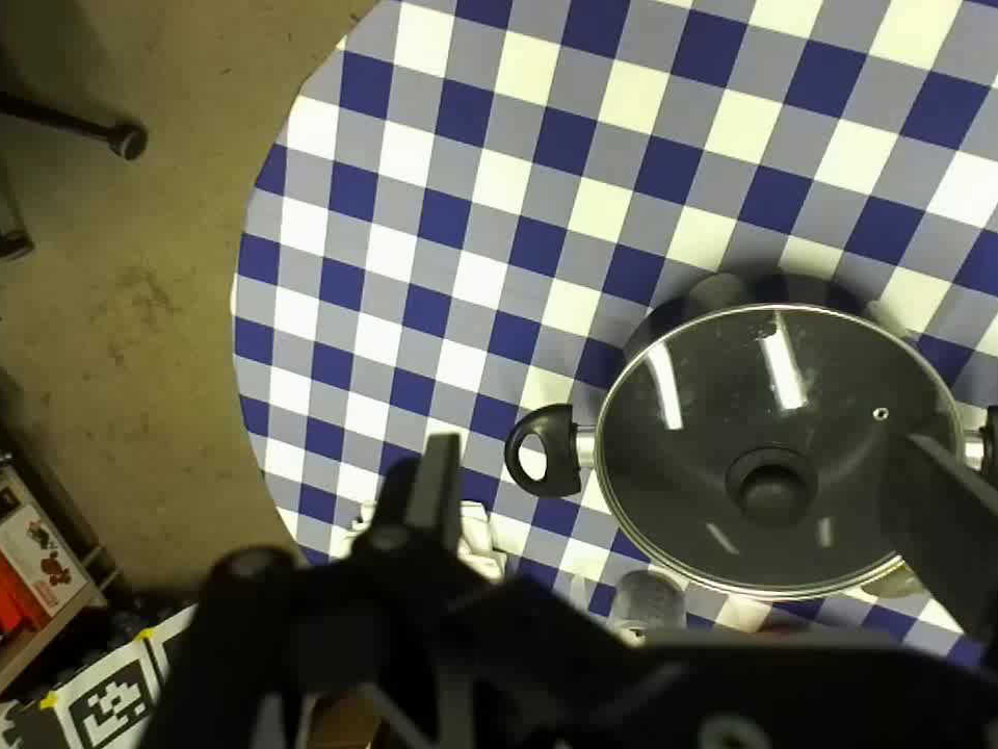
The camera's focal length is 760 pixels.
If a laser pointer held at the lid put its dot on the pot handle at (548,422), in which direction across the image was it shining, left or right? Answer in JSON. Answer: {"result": "left"}
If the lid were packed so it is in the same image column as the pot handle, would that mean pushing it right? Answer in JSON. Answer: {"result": "no"}
